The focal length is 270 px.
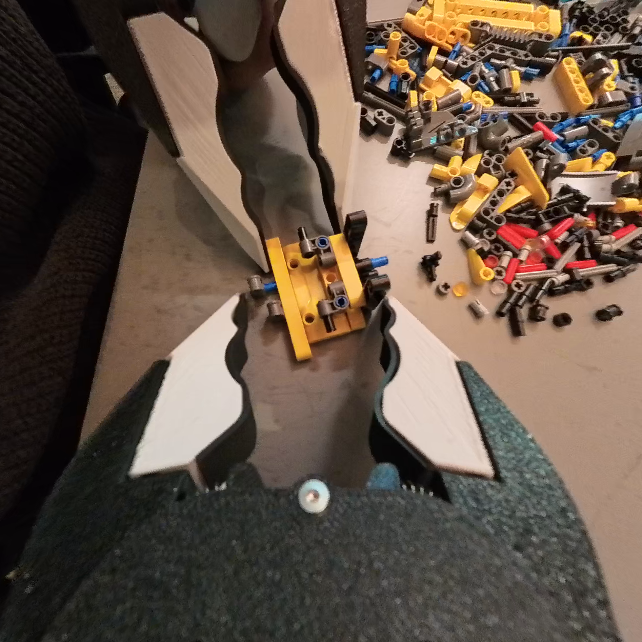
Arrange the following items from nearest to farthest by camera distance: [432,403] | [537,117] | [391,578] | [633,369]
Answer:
[391,578] < [432,403] < [633,369] < [537,117]

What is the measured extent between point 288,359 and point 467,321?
0.102 metres

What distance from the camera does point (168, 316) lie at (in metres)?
0.151

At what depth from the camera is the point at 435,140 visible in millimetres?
172

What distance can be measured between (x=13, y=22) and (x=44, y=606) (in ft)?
0.666

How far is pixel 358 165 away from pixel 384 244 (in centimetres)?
5.7

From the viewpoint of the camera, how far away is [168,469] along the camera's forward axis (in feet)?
0.196

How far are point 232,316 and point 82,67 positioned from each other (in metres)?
0.224

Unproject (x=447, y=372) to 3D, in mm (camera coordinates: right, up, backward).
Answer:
(39, -16, -86)

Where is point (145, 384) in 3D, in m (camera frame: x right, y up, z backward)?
(-0.052, -0.019, -0.080)

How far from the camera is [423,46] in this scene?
0.636 feet

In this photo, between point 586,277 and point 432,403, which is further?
point 586,277

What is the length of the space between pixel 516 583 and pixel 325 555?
0.029 meters

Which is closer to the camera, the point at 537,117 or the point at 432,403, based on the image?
the point at 432,403

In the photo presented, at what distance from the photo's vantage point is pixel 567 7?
20.2cm

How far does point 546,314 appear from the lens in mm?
155

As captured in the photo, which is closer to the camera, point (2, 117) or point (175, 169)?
point (2, 117)

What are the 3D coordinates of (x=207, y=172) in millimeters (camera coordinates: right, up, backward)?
(-50, 65, -118)

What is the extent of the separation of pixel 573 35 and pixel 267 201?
245 mm

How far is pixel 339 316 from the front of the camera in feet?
0.476

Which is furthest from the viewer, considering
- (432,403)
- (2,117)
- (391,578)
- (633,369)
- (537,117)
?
(537,117)

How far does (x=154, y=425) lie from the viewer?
68 millimetres

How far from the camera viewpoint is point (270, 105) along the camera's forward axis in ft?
0.604
